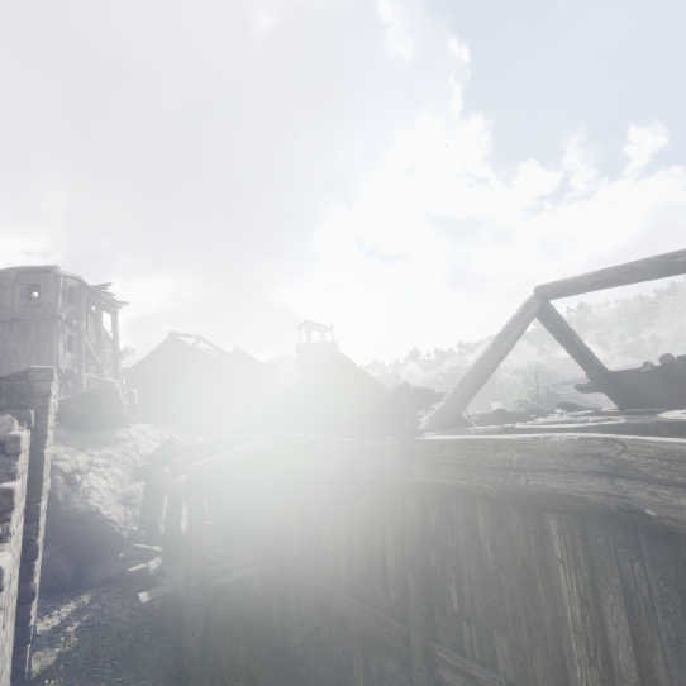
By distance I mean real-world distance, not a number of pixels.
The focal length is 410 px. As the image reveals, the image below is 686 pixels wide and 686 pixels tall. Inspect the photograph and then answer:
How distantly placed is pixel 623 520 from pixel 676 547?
1.44 feet

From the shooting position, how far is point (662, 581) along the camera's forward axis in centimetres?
404

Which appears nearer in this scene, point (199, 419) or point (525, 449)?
point (525, 449)

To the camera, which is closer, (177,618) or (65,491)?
(177,618)

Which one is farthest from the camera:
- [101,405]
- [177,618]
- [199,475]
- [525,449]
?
[101,405]

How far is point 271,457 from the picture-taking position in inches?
418

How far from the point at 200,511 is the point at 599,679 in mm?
7519

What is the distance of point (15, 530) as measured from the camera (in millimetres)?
6597

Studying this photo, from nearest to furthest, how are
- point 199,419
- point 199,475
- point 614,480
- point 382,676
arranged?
1. point 614,480
2. point 382,676
3. point 199,475
4. point 199,419

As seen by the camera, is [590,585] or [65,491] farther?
[65,491]

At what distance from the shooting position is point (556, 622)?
189 inches

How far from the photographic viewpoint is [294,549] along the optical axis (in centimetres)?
954

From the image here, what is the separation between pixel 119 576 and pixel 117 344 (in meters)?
18.0

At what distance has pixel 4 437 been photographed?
6996 millimetres

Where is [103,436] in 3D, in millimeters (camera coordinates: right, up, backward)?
(-10041, -3904, -16510)

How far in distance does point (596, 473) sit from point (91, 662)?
1118 cm

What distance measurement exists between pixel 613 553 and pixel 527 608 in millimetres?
1364

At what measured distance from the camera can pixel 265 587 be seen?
1075 centimetres

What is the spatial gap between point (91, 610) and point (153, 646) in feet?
9.92

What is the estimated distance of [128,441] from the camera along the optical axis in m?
17.6

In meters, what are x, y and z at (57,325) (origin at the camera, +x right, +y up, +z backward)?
(-15.35, 0.88, -20.97)

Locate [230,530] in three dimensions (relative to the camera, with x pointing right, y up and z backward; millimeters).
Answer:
(-3610, -6012, -12905)

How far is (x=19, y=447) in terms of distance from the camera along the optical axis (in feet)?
22.5
